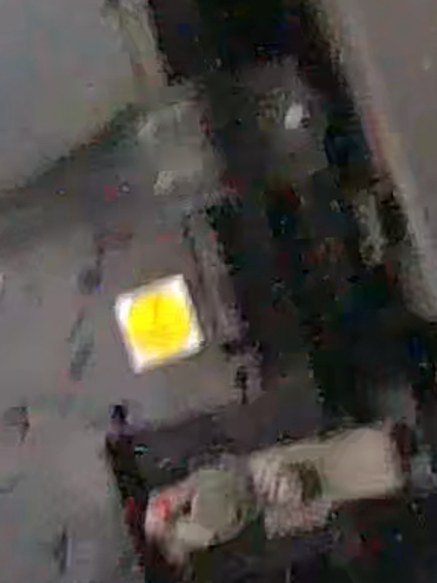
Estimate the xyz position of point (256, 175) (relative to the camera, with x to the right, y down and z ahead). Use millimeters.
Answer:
(12, -37, 305)

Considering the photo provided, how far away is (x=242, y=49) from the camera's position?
302mm

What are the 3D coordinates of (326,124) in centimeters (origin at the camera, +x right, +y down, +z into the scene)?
(3.5, -5.5, 30.9)

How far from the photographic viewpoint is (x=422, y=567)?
1.016ft

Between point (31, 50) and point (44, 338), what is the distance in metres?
0.094

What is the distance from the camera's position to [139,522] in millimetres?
313

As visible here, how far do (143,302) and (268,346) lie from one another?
0.138ft

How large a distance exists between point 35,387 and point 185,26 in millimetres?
126

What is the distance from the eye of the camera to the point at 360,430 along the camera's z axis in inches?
12.37

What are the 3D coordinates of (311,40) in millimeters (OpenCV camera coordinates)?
(31, -82, 305)

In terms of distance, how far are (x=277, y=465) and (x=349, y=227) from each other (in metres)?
0.079

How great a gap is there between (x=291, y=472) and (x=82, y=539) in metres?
0.070

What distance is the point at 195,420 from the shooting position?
31.0 centimetres

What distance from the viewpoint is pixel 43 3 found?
0.974 feet

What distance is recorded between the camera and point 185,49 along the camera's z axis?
0.299 meters

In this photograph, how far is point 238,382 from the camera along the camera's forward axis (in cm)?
30.7

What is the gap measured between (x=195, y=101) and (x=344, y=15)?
0.057 meters

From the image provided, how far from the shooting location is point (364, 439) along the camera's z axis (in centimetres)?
31.4
